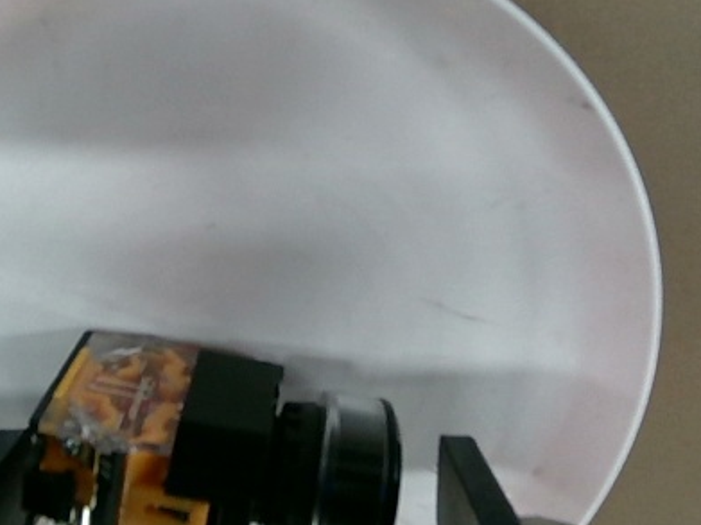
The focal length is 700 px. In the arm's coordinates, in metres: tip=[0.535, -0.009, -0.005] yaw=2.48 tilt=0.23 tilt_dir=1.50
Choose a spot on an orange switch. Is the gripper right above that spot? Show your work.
Orange switch: pixel (212, 457)
Where the gripper would land: (242, 452)
Error right in the image ≈ -0.007 m
Error up in the image ≈ 0.027 m
Image right, in the arm's axes = (cos(yaw), sin(yaw)) = (cos(2.48), sin(2.48)) = (-0.789, 0.614)
Image up, in the arm's axes = (-sin(yaw), cos(yaw)) = (-0.614, -0.789)
Move = error right × image right + error up × image up = -0.007 × (-0.789, 0.614) + 0.027 × (-0.614, -0.789) = (-0.011, -0.026) m
Goal = tip + move = (0.535, -0.009) + (-0.011, -0.026) = (0.524, -0.035) m
Length of the move = √((-0.011)² + (-0.026)²) = 0.028 m
Lined up (within 0.02 m)? 0.028 ≥ 0.02, so no
